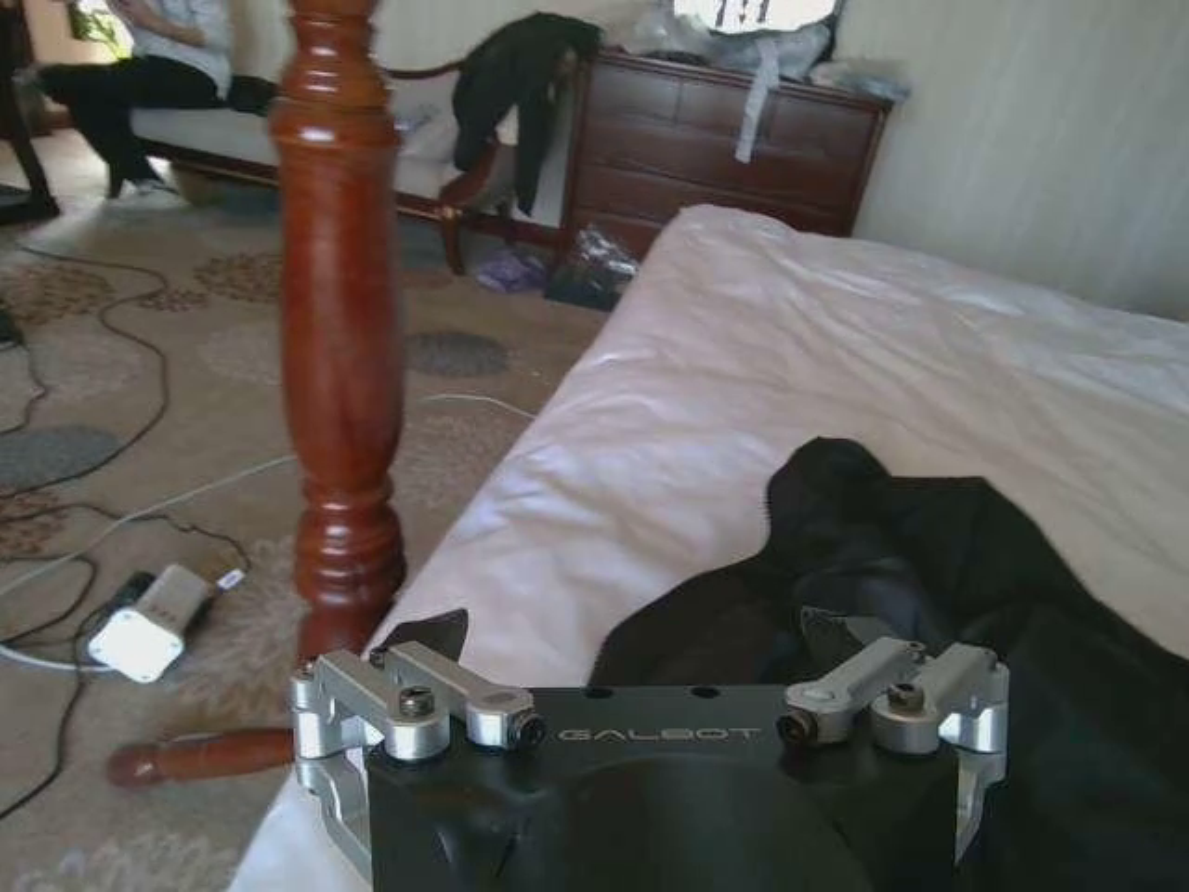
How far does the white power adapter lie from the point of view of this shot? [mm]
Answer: 1035
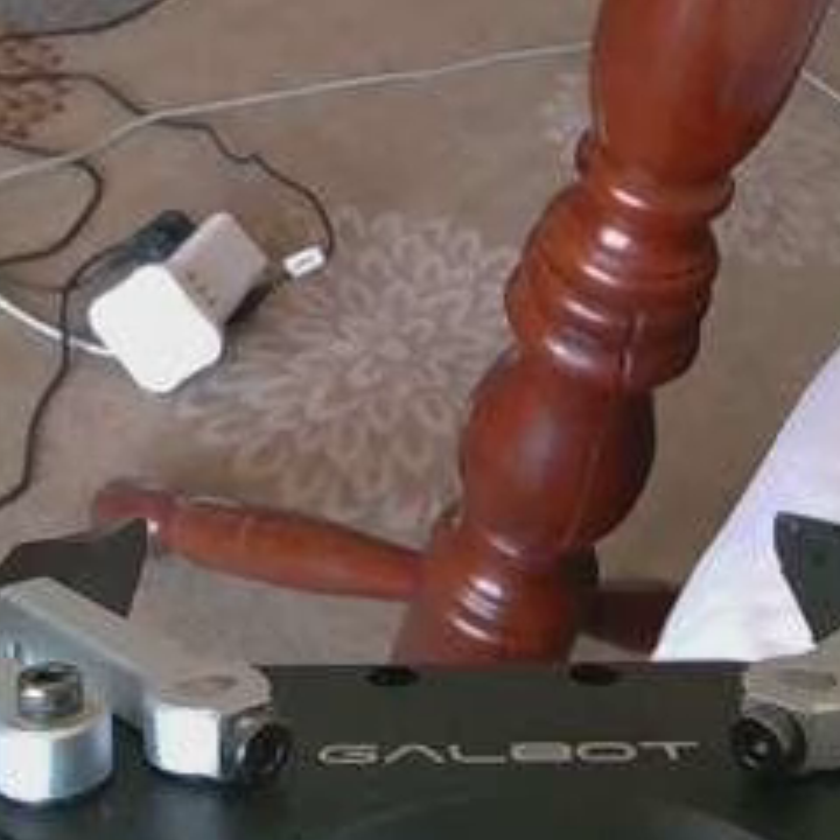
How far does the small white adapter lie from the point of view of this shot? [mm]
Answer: 1195
